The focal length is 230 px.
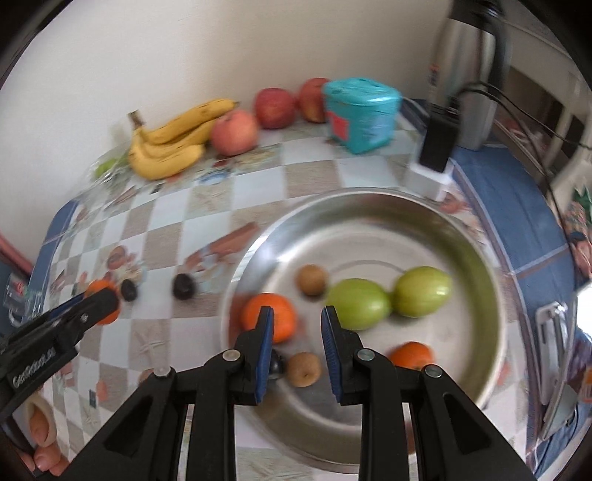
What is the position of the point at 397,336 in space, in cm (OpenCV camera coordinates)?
(8.4, 6.7, 16.4)

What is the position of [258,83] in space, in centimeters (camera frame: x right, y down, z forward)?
(-6.8, -31.8, 33.1)

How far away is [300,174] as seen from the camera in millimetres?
266

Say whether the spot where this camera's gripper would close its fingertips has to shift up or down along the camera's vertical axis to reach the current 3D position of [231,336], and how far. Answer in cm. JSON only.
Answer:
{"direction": "down", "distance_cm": 2.5}

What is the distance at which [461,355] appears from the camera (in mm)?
138

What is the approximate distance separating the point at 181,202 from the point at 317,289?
225 millimetres

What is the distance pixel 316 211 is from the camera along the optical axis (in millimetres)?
204

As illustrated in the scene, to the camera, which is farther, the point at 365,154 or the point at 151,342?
the point at 365,154

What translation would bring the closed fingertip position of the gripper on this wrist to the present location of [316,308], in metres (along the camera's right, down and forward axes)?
(0.018, 0.008, 0.058)

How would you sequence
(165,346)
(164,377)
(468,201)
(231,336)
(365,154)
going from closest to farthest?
(164,377)
(231,336)
(165,346)
(468,201)
(365,154)

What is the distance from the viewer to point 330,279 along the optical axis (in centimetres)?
19.8

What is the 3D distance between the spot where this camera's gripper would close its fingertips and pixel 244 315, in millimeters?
57

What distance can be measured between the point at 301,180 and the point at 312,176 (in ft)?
0.047

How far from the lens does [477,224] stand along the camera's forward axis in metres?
0.195

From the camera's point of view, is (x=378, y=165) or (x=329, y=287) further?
(x=378, y=165)

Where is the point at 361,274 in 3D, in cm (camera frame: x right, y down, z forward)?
(5.9, 1.7, 19.5)

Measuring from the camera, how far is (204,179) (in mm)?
295

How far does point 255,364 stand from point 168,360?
0.552 ft

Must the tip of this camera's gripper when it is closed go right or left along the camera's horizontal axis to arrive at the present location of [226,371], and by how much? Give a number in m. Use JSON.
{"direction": "left", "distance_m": 0.024}

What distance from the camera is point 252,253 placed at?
188mm

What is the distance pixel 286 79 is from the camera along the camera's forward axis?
329 mm

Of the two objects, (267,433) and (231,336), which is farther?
(231,336)

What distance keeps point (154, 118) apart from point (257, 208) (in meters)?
0.360

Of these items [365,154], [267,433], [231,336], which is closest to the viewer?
[267,433]

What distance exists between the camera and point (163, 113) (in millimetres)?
344

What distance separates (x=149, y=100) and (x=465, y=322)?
1.976 feet

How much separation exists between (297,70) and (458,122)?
12.17 inches
